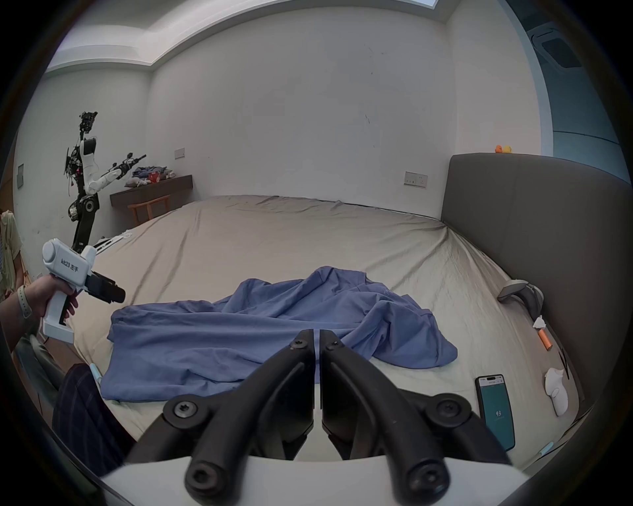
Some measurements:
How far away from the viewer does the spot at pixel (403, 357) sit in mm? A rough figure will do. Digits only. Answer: 261
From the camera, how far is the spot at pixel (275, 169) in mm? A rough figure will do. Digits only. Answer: 1334
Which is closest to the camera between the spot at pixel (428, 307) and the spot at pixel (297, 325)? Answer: spot at pixel (297, 325)
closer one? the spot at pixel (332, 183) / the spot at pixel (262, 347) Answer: spot at pixel (262, 347)
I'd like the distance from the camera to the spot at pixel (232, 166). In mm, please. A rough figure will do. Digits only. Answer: 1376
